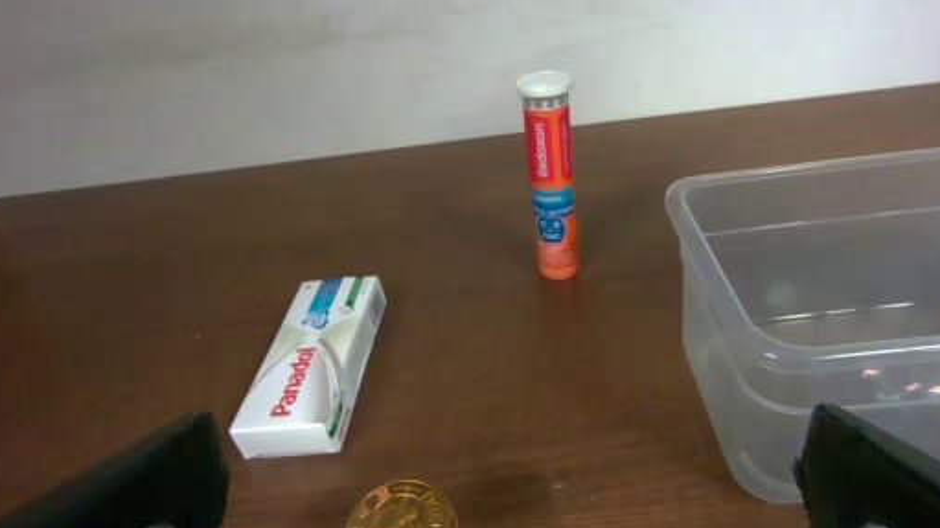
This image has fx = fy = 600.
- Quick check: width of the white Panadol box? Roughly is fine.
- ~5 centimeters
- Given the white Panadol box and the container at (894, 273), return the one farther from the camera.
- the container
